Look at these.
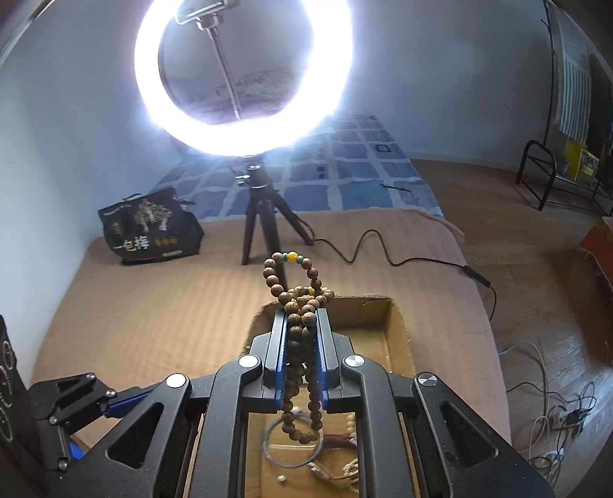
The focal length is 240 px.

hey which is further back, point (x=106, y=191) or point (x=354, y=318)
Point (x=106, y=191).
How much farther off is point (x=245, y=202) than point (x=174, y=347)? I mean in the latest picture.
301 millimetres.
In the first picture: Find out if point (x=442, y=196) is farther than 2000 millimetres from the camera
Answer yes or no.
No.
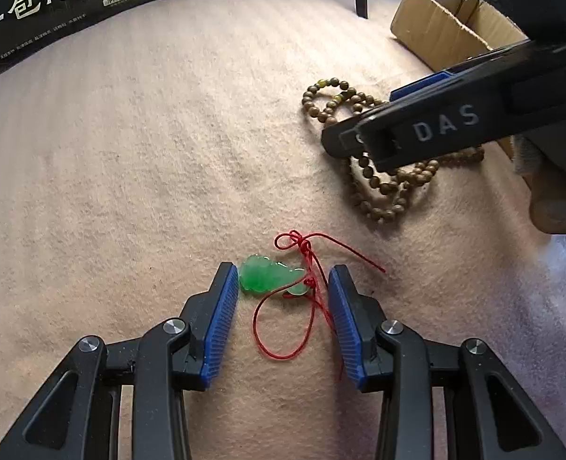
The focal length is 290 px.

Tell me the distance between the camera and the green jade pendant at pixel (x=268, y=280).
127 millimetres.
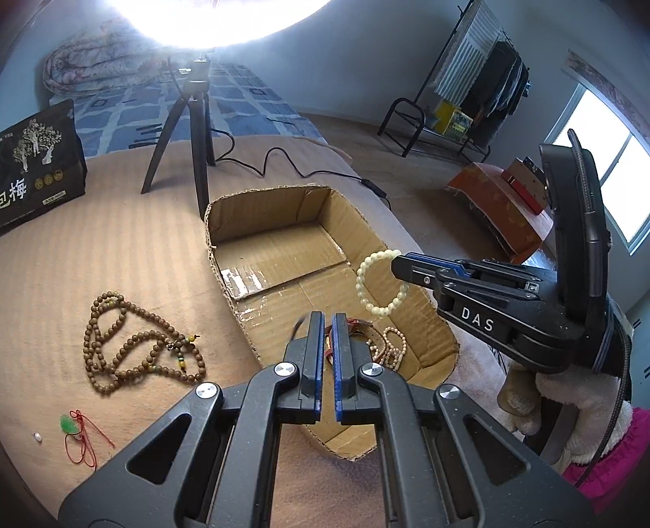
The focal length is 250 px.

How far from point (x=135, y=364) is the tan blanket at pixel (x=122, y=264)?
116 millimetres.
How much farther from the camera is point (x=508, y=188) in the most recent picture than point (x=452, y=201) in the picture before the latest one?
1142 millimetres.
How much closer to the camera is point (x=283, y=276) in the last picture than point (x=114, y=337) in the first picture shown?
44 millimetres.
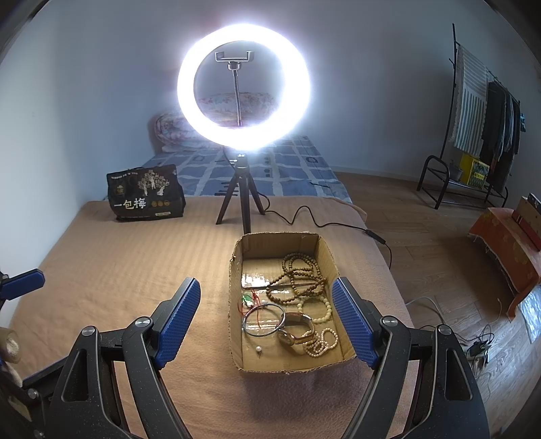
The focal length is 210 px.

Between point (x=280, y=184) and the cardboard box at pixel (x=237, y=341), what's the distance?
597 millimetres.
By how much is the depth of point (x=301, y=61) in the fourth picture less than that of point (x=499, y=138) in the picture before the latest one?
1824 millimetres.
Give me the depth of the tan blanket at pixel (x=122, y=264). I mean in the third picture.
211 millimetres.
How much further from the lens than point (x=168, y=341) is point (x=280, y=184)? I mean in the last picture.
689 millimetres.
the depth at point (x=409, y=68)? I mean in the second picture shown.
209 millimetres.
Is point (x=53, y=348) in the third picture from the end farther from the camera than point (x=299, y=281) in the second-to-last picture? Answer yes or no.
No.
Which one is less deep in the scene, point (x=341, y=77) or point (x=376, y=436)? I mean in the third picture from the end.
Point (x=376, y=436).
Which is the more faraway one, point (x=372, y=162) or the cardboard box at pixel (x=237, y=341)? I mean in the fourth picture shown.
Point (x=372, y=162).
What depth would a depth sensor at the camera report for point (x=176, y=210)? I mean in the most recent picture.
550 millimetres.
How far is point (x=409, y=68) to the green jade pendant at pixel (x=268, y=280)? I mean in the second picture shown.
217 millimetres.
